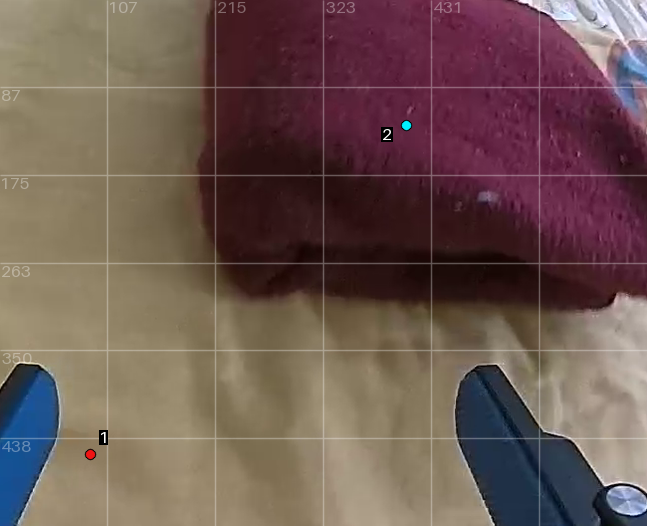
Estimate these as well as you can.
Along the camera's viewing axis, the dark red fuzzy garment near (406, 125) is twenty-six centimetres out.
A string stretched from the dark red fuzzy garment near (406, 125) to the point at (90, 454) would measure nineteen centimetres.
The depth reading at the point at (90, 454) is twenty-two centimetres.
